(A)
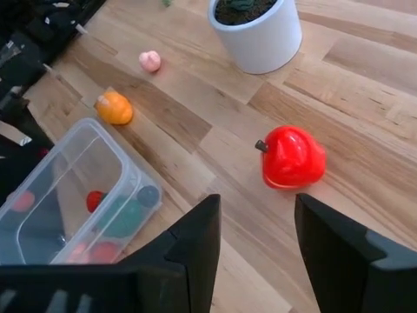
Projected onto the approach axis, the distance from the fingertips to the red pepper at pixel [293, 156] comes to 128 mm.
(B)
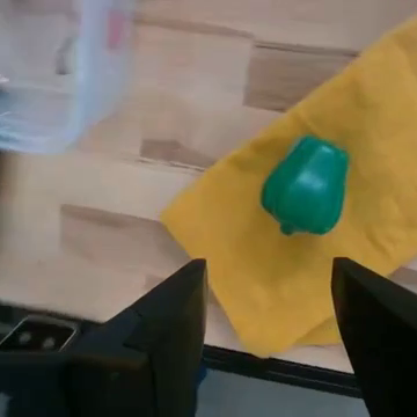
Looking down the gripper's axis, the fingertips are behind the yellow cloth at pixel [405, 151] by 127 mm.
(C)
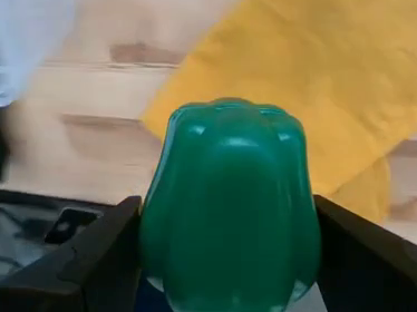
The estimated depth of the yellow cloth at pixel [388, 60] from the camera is 186 mm.
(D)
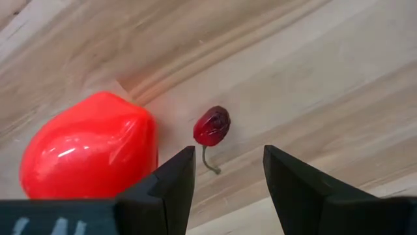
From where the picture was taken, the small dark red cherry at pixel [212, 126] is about 114 mm away.
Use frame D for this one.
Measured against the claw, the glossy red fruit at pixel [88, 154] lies left.
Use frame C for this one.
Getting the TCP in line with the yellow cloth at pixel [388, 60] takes 90 mm to the right and 34 mm up.
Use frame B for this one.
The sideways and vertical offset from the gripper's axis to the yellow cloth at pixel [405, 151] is 90 mm to the right and 10 mm up.
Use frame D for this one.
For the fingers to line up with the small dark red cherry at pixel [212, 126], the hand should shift 11 mm to the left.
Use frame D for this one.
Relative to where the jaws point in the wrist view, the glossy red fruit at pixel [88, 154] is 13 mm up.
